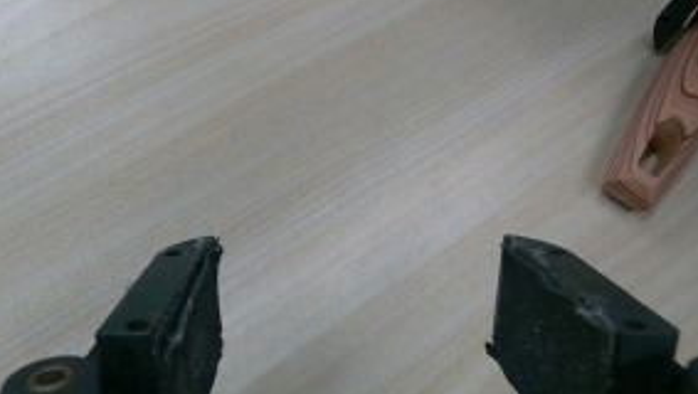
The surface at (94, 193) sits sixteen centimetres from the camera.
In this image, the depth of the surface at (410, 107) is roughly nineteen centimetres.
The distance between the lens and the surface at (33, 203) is sixteen centimetres.
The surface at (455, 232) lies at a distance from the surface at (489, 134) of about four centimetres.
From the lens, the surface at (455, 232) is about seventeen centimetres away.
